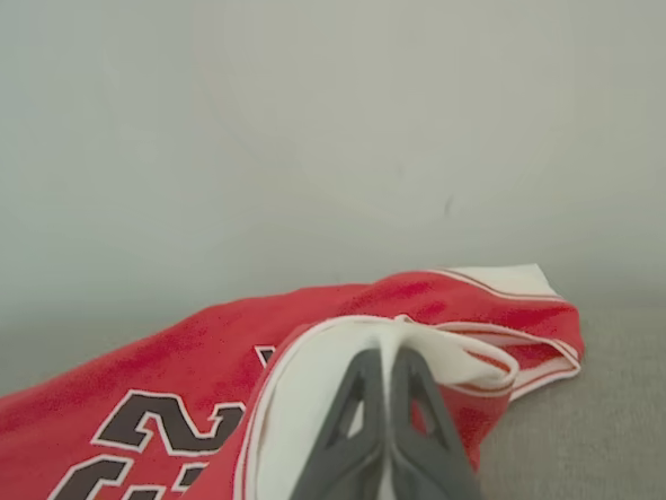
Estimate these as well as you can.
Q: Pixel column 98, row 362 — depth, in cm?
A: 32.4cm
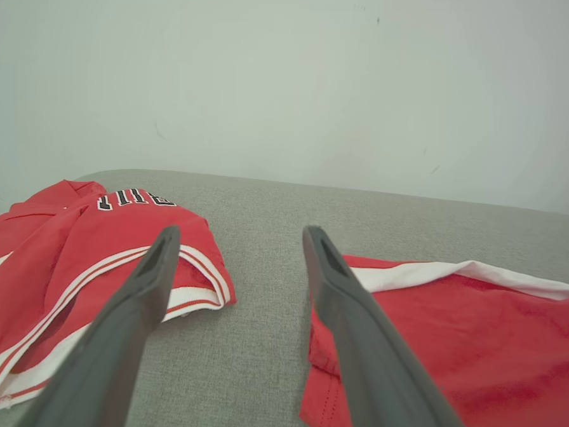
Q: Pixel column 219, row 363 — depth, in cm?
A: 19.9cm
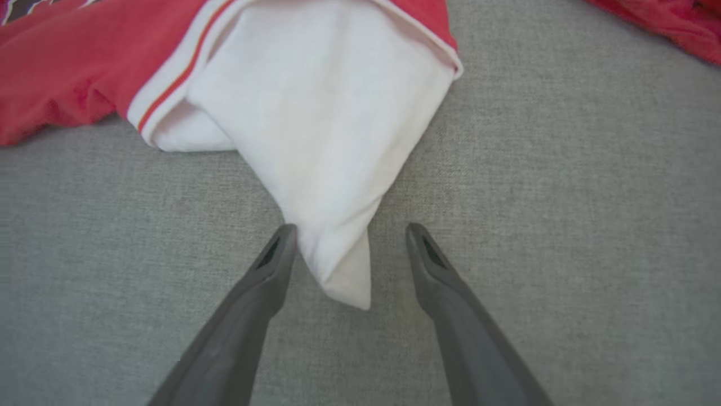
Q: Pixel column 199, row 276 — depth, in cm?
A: 10.3cm
